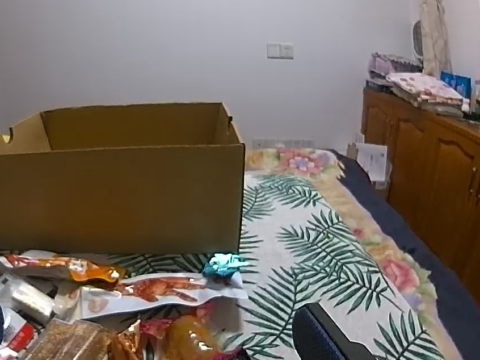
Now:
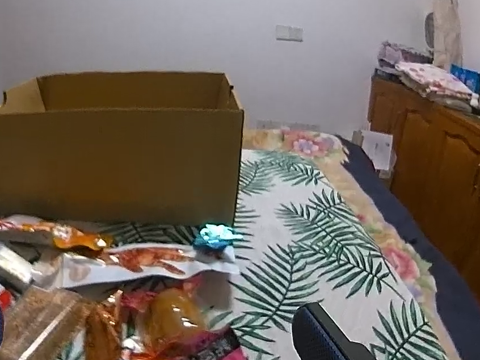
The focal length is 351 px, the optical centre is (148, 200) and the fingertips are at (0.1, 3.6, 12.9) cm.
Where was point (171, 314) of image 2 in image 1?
[188, 339]
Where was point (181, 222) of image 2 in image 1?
[188, 251]
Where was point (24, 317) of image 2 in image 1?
[49, 349]
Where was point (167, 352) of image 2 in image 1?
out of view
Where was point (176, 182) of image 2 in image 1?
[183, 214]
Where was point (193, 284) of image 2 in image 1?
[206, 310]
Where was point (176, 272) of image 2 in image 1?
[189, 300]
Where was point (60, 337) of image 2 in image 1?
out of view
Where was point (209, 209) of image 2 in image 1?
[215, 238]
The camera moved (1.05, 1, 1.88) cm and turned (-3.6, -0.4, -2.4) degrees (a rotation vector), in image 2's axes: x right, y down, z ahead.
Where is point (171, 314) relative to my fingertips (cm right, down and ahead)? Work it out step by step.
Same point in image 1: (188, 339)
Lens distortion: too large to triangulate
Estimated depth ≈ 21.1 cm
Right of the camera ≈ 1.4 cm
Down from the camera ≈ 7.1 cm
From the fingertips = (right, down, depth) − fingertips = (1.4, 7.1, 21.1) − (0.1, 3.6, 12.9) = (1.3, 3.5, 8.2) cm
Between the fingers? no
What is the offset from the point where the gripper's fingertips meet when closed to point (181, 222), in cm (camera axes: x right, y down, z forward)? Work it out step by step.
Same point in image 1: (188, 251)
Lens distortion: small
Without the rotation = (188, 251) rotated by (3.6, 0.4, 2.4) degrees = (188, 230)
Disparity in y = 230 − 222 = 8 px, too small to triangulate
Estimated depth ≈ 35.2 cm
Right of the camera = (x − centre x) × depth ÷ focal length = (181 − 148) × 35.2 ÷ 351 = 3.3 cm
Down from the camera = (y − centre y) × depth ÷ focal length = (222 − 200) × 35.2 ÷ 351 = 2.2 cm
From the fingertips = (right, down, depth) − fingertips = (3.3, 2.2, 35.2) − (0.1, 3.6, 12.9) = (3.2, -1.4, 22.3) cm
Between the fingers? no
